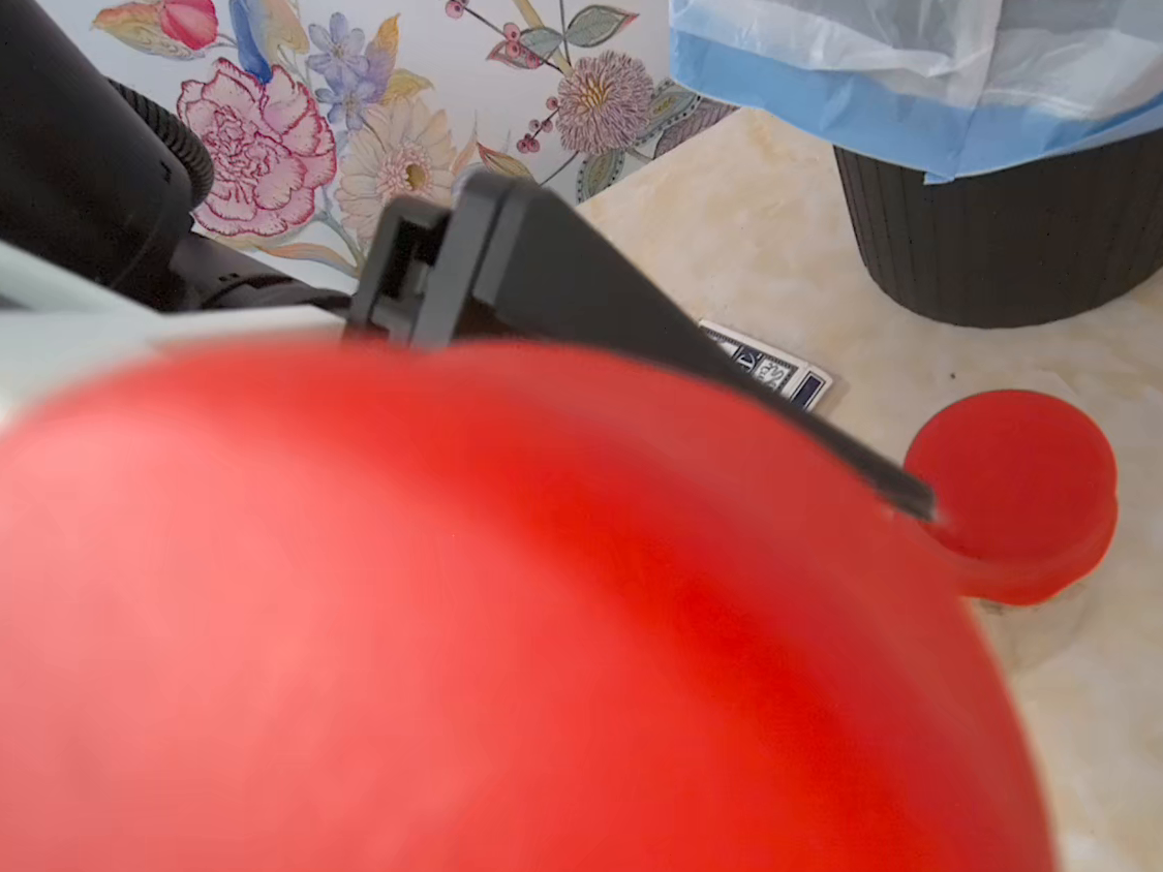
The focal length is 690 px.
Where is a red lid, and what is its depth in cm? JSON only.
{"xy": [1011, 456], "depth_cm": 24.5}
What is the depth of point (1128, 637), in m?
0.317
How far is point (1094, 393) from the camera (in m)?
0.367
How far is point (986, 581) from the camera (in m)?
0.242
